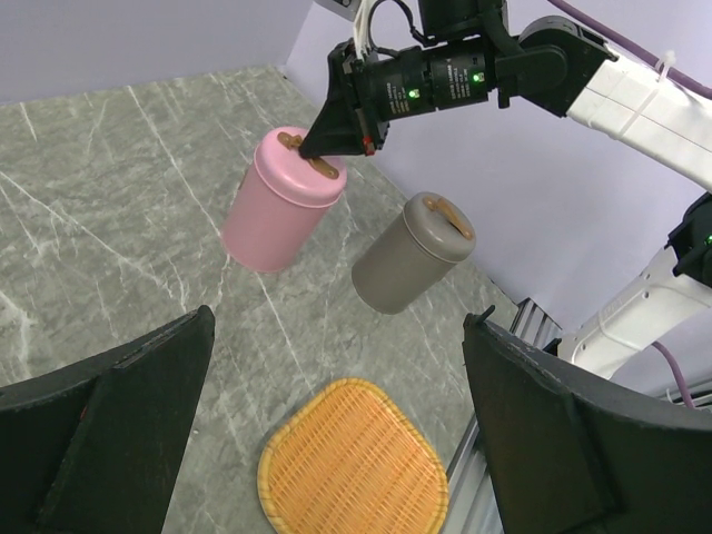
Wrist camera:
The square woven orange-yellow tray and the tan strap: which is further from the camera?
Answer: The tan strap is deeper.
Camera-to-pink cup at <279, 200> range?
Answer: Its depth is about 0.481 metres.
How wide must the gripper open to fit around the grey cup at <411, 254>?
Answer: Around 0.100 metres, I'd say.
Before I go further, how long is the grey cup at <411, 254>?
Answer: Probably 0.187 metres.
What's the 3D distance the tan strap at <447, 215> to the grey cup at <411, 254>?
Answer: 0.069 metres or so.
